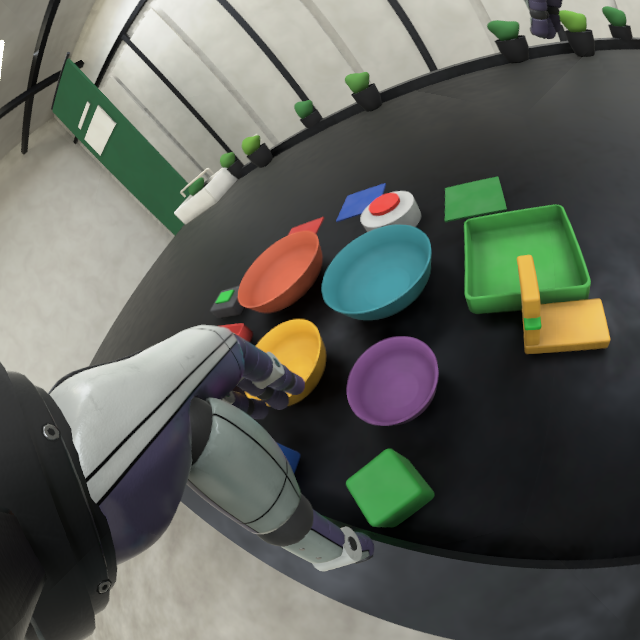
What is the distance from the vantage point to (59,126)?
3378mm

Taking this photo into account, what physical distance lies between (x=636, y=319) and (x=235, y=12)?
3692 mm

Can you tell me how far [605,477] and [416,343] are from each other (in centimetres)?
22.4

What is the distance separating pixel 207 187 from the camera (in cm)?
162.6

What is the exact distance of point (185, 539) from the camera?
1.244 metres

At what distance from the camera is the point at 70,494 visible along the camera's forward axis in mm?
31

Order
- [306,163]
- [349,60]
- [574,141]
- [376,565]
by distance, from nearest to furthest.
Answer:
[376,565] → [574,141] → [306,163] → [349,60]

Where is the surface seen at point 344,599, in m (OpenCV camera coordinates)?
(0.018, 0.210, 0.156)

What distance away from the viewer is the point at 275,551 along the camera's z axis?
211 millimetres

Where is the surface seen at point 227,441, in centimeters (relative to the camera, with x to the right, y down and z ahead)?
(-2.5, 3.2, 7.3)

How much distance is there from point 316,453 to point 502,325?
24.5 centimetres

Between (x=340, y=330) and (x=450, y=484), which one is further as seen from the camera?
(x=340, y=330)

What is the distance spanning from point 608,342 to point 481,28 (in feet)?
9.948

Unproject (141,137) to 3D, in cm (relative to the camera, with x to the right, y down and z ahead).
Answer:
(-161.3, -164.9, 202.8)

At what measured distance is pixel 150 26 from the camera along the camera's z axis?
1910mm

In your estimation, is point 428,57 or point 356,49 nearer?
point 428,57

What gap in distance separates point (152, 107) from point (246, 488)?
4.779m

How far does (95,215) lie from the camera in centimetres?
426.9

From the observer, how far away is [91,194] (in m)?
4.166

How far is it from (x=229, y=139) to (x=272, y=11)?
70.58 inches

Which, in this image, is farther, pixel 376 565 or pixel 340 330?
pixel 340 330

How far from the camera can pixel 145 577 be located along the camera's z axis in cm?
117.6

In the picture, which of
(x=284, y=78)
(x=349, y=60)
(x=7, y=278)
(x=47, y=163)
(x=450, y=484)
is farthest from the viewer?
(x=47, y=163)
